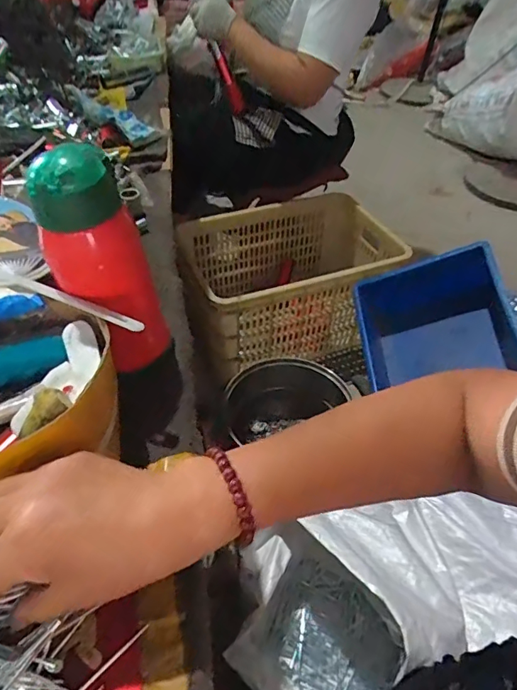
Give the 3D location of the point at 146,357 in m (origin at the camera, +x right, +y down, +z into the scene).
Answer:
(-0.108, 0.012, 0.454)

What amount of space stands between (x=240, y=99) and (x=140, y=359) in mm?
1172

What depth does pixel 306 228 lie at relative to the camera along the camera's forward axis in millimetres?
1664

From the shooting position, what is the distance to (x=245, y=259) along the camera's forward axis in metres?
1.603

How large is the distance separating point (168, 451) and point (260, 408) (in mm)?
802

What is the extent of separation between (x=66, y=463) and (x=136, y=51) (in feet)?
4.656

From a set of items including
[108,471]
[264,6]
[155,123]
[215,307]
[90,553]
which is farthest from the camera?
[264,6]

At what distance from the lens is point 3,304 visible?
0.363 metres

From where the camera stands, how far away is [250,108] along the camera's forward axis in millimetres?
1390

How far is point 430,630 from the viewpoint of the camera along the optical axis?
1.954ft

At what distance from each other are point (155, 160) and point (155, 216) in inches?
7.96

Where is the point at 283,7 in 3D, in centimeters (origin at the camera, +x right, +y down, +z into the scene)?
(7.3, -96.5, 134.8)

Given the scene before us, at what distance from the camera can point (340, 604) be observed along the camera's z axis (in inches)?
34.19

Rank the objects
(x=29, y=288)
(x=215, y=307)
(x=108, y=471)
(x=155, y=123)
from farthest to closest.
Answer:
(x=215, y=307), (x=155, y=123), (x=29, y=288), (x=108, y=471)

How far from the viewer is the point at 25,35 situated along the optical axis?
1148 mm

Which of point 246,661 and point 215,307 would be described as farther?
point 215,307

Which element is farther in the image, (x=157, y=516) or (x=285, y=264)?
(x=285, y=264)

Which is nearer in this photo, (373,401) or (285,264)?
(373,401)

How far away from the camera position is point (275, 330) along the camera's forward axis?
1.241 metres

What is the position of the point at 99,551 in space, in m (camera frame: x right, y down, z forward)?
(-0.086, 0.112, 0.255)

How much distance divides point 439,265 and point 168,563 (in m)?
1.057

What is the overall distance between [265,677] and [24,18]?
4.868 ft

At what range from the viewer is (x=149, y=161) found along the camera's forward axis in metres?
0.841
